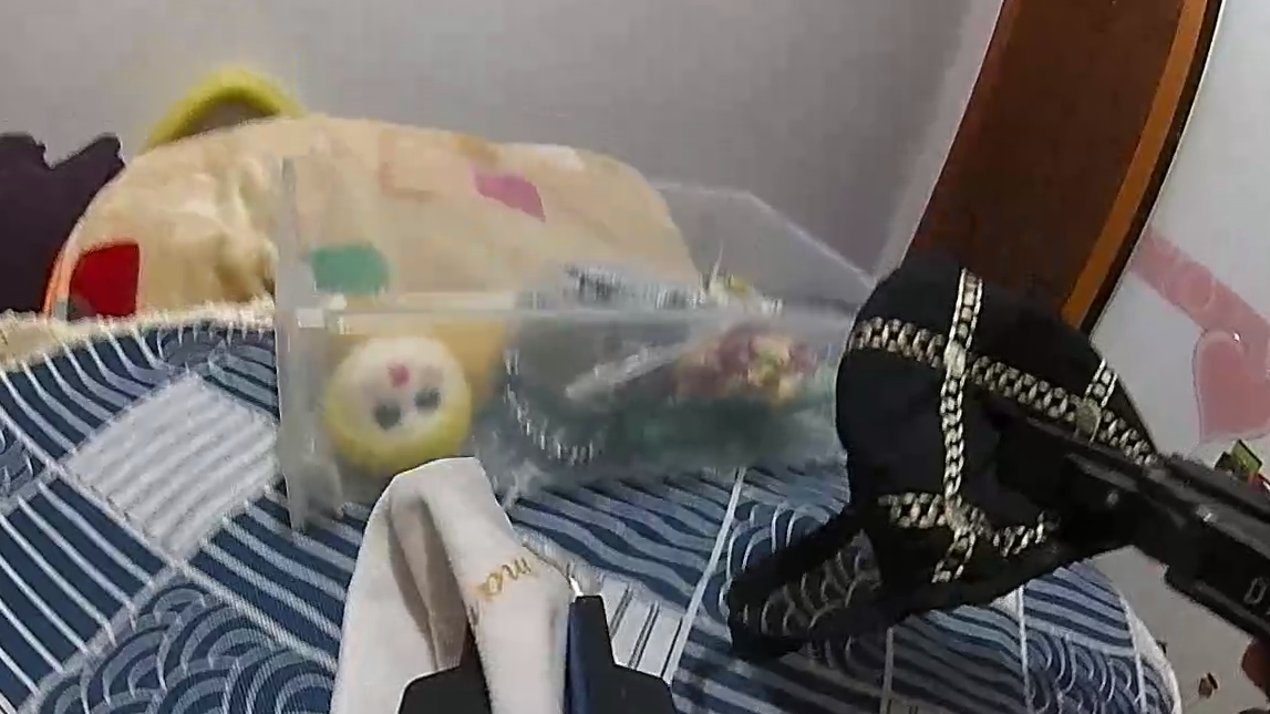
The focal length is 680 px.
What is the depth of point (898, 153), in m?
1.90
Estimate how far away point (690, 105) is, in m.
1.58
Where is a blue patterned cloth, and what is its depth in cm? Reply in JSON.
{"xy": [93, 613], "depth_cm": 16.6}
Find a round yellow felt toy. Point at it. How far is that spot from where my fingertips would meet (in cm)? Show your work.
Where the fingertips would meet: pixel (539, 625), depth ~ 13.1 cm
Round yellow felt toy: pixel (401, 394), depth ~ 19.1 cm
Forward = object depth - fingertip depth = 19.1 - 13.1 = 6.0 cm
Right of the fingertips ~ -3.9 cm
Down from the fingertips ~ -5.0 cm
Straight-line distance = sqrt(forward**2 + right**2 + down**2) = sqrt(6.0**2 + (-3.9)**2 + (-5.0)**2) = 8.7 cm
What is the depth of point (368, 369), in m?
0.18
